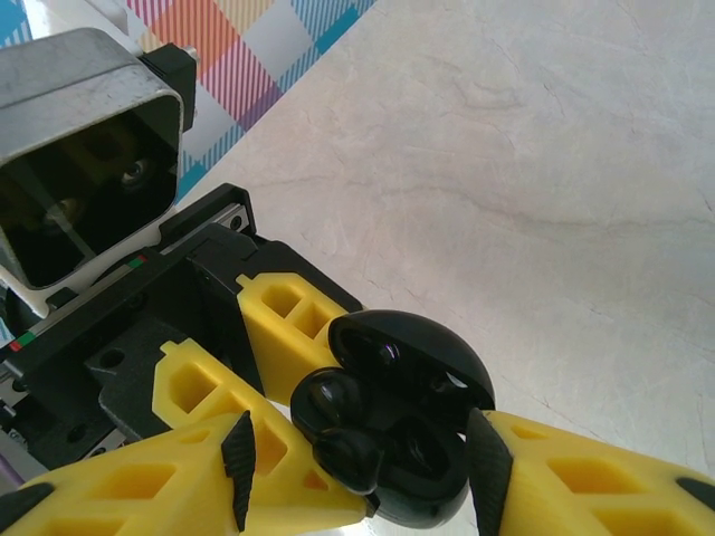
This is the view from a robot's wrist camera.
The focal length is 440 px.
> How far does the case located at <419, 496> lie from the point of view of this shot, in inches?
Approx. 4.0in
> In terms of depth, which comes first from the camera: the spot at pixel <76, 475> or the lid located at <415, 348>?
The spot at pixel <76, 475>
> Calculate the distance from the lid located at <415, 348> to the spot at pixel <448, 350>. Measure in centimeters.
Approx. 0.9cm
